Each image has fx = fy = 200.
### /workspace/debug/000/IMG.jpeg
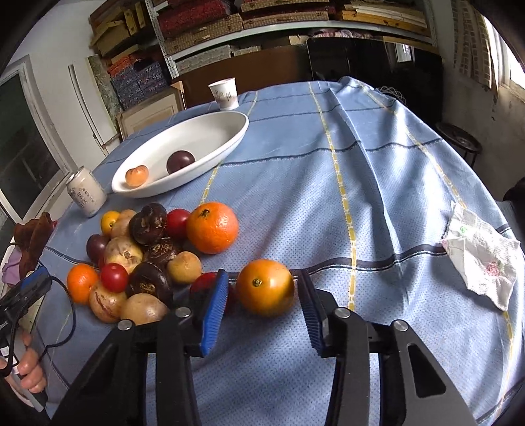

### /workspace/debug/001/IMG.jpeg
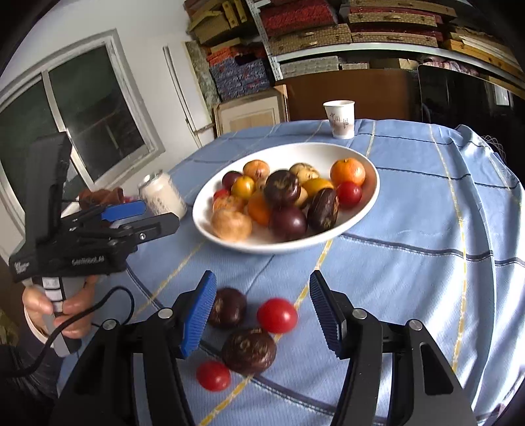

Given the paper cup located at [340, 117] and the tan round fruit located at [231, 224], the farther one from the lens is the paper cup.
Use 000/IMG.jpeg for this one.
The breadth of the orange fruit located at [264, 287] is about 3 cm.
